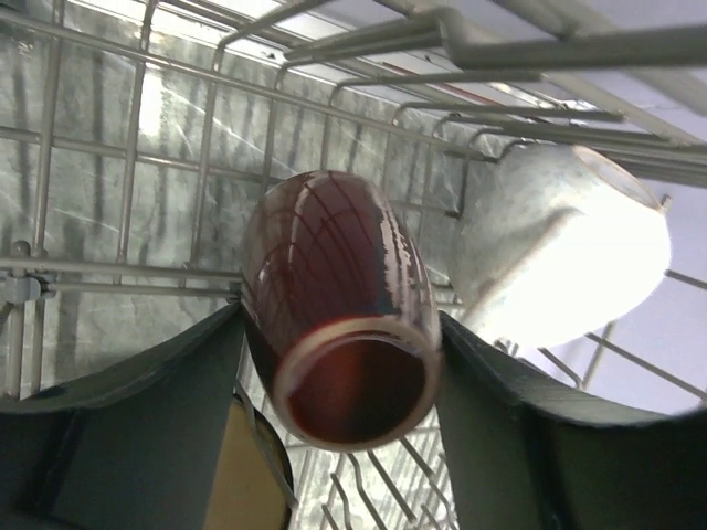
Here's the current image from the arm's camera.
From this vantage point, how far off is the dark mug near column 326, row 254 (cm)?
12.1 cm
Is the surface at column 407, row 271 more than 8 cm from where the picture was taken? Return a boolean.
True
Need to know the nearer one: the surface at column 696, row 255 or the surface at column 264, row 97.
The surface at column 264, row 97
